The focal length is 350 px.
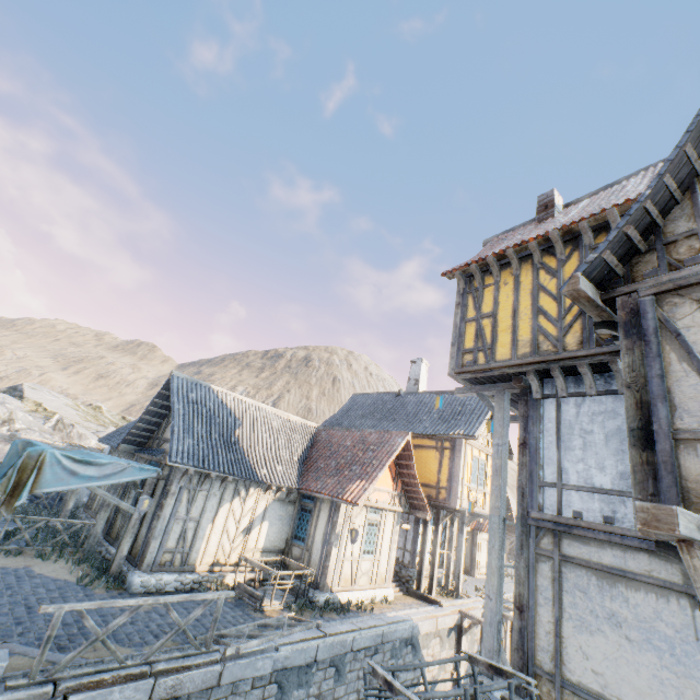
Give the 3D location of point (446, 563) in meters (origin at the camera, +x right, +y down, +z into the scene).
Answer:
(4.92, 10.87, 17.80)

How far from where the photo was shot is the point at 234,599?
10586 millimetres

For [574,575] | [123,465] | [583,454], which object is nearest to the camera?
[574,575]

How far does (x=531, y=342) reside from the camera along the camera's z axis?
7633mm

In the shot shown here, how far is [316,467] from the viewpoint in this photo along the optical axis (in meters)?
14.8

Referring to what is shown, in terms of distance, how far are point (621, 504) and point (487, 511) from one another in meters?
13.1

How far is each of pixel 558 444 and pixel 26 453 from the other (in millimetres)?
12479

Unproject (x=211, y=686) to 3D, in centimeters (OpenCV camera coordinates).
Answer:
(-272, 661, 688)

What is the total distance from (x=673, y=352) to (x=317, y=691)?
10.9 m

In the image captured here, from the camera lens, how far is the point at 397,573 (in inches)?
637

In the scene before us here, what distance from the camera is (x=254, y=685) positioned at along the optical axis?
7.65 m

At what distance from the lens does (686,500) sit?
3666mm

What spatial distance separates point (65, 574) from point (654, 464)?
538 inches

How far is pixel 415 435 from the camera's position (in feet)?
59.2

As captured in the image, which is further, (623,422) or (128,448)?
(128,448)

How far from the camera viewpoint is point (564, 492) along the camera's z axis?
659 cm

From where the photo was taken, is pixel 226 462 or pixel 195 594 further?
pixel 226 462

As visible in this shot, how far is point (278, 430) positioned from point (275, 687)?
8.74m

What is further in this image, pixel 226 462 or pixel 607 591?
pixel 226 462

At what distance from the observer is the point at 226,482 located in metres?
12.0

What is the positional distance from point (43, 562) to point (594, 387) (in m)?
15.1

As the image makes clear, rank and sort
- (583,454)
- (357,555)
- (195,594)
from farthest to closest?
1. (357,555)
2. (195,594)
3. (583,454)

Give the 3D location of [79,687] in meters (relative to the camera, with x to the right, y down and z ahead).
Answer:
(-4.25, 5.30, 5.50)
